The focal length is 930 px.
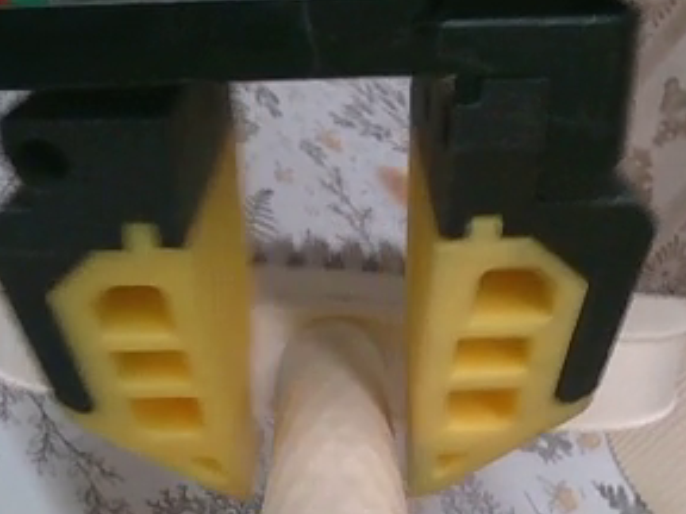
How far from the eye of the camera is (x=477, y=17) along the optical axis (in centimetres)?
9.7

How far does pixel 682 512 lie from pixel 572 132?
38.5 cm

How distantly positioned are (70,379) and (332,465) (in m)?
0.039

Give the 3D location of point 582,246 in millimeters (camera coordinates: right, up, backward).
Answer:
(29, 1, -113)

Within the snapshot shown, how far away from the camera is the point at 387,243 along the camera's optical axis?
1.631ft

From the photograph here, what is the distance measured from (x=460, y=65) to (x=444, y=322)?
3.7 cm

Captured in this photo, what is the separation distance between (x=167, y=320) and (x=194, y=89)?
3.2 centimetres

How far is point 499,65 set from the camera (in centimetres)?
9.9

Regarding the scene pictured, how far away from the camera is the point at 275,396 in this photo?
0.176 metres

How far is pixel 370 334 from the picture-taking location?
184 millimetres

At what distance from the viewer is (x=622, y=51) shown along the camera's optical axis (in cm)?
9.9

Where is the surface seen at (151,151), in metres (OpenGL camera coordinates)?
(-0.021, 0.012, -0.105)

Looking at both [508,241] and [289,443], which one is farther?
[289,443]

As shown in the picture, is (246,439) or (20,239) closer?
(20,239)

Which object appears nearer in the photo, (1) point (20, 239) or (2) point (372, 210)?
(1) point (20, 239)

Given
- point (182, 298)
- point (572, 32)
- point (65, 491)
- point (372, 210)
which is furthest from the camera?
point (372, 210)

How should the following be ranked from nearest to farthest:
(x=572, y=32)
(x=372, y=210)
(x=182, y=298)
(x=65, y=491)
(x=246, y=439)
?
1. (x=572, y=32)
2. (x=182, y=298)
3. (x=246, y=439)
4. (x=65, y=491)
5. (x=372, y=210)

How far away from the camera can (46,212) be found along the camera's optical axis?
0.110 meters

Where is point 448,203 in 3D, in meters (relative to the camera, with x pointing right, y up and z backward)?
(0.012, 0.006, -0.109)

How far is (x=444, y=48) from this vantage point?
98 millimetres

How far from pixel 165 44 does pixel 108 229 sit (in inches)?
0.97

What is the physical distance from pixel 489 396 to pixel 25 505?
18.3 centimetres

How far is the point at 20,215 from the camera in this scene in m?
0.111
